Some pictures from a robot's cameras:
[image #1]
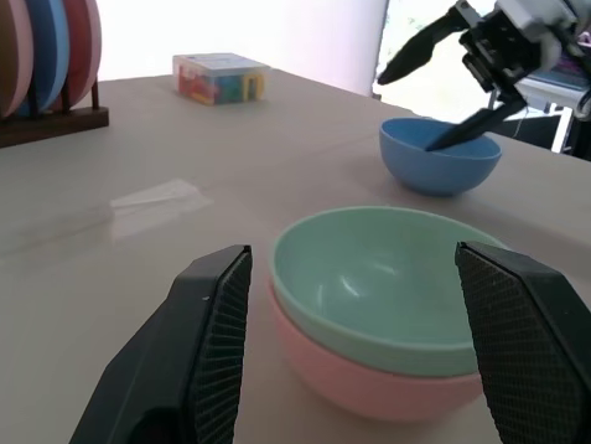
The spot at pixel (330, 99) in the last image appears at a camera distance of 84.1 centimeters.
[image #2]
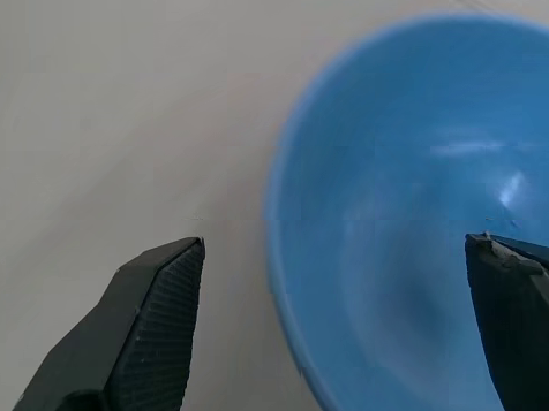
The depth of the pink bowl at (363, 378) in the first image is 19.7 centimeters.
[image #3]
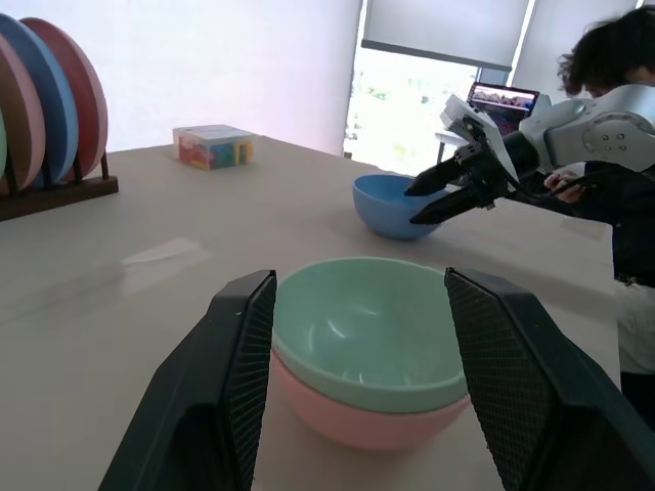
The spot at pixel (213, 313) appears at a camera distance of 7.4 centimeters.
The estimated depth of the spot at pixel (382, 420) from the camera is 18.3 centimeters.
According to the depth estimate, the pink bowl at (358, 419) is 18.6 centimeters from the camera.
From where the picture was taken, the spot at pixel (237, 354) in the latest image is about 6.6 centimeters away.
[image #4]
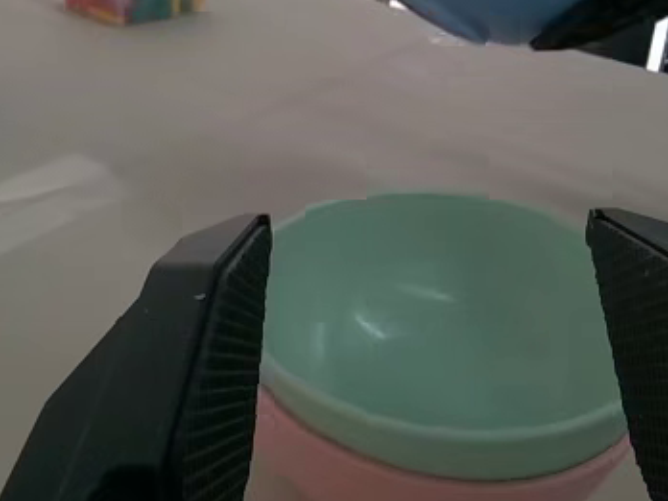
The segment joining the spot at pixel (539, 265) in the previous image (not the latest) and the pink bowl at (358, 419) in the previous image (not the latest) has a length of 38.1 centimeters.
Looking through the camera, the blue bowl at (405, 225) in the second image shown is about 14.2 centimeters away.
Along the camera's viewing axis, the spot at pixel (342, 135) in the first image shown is 66.5 centimeters out.
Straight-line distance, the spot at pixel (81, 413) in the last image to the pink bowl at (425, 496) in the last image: 13.8 centimeters.
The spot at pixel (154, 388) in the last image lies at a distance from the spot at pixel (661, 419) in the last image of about 5.2 centimeters.
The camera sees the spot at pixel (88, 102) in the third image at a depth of 47.8 centimeters.
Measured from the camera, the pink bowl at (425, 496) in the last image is 18.9 centimeters away.
